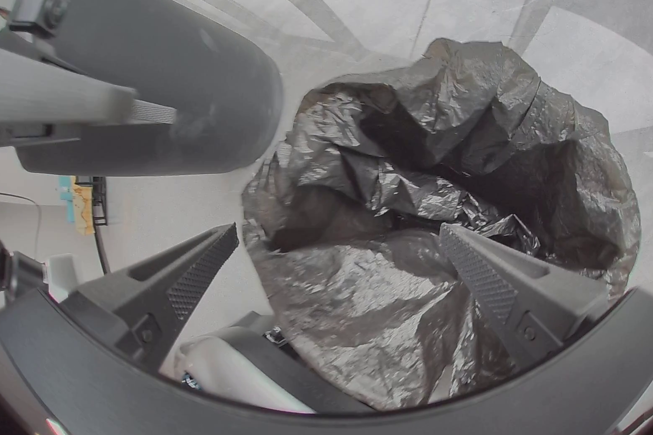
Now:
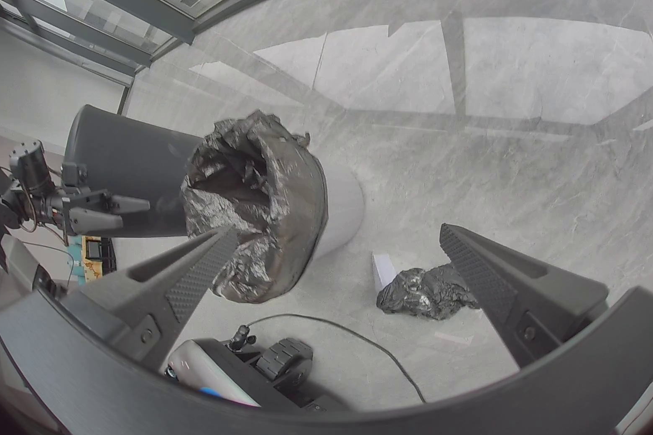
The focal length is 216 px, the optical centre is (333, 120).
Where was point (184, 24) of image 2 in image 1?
out of view
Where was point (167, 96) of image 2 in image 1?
[183, 2]
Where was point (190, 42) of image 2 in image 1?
out of view
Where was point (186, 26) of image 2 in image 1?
out of view
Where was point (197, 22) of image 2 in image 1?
out of view
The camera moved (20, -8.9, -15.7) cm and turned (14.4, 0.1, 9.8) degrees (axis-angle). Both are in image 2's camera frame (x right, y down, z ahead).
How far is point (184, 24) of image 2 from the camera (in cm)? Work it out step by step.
Same point in image 1: out of view, so can't triangulate
Estimated depth ≈ 117.8 cm
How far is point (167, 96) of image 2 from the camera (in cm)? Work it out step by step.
Same point in image 1: (183, 2)
Lens distortion: too large to triangulate
Estimated depth ≈ 125.2 cm
